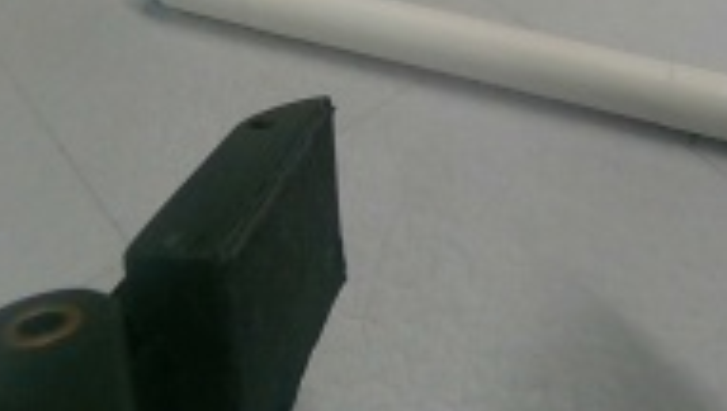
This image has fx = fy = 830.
- Which of the spot at pixel (717, 138) and the spot at pixel (321, 176) is at the front, depth-wise?
= spot at pixel (321, 176)
- Which of the spot at pixel (694, 89) and the spot at pixel (157, 283) is at the front, depth-wise?
= spot at pixel (157, 283)
- Which of the smooth white cylindrical stick seen at (466, 55) and the spot at pixel (13, 51) is at the front, depth-wise?
= smooth white cylindrical stick seen at (466, 55)
- Which of the spot at pixel (424, 138) and the spot at pixel (203, 321) is at the front, depth-wise?
= spot at pixel (203, 321)
